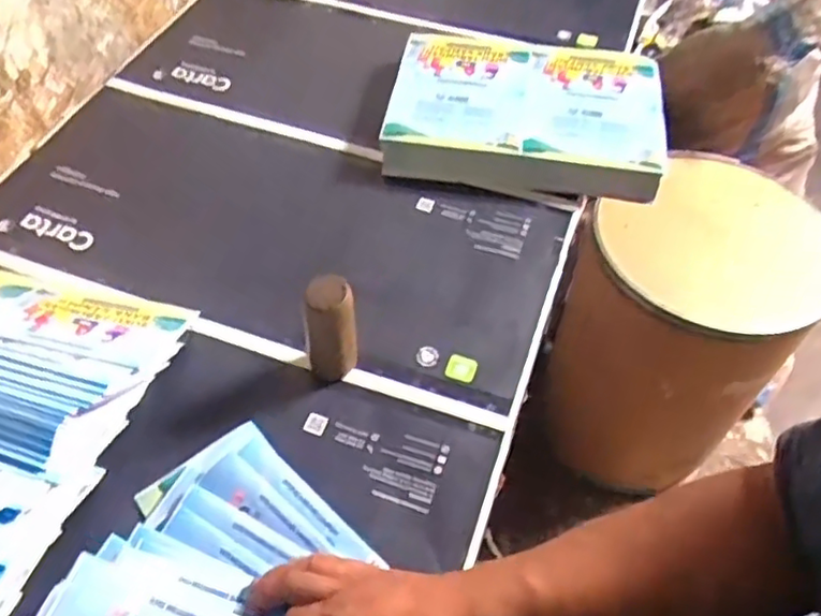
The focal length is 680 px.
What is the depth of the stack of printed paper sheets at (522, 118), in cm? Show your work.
Edges: (386, 107), (667, 136)
Real size ≈ 33.2 cm
Size in the image = √((667 - 386)² + (136 - 107)²) = 282 px
Depth = focal length × real size / size in the image = 680 × 33.2 / 282 = 80.1 cm
